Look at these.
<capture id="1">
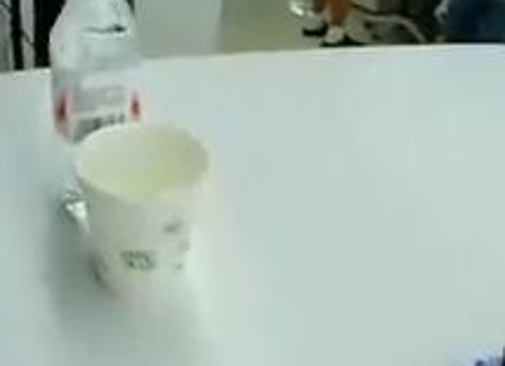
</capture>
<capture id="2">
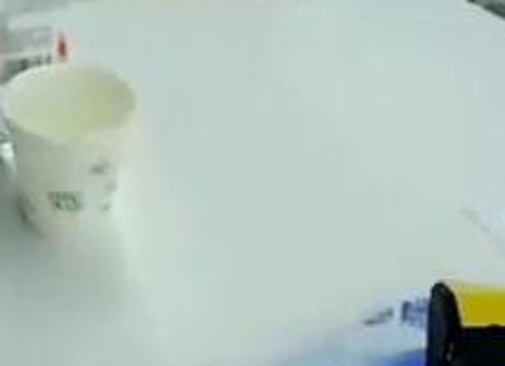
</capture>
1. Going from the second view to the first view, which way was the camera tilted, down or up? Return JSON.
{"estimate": "up"}
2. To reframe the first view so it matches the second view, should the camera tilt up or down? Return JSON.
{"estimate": "down"}
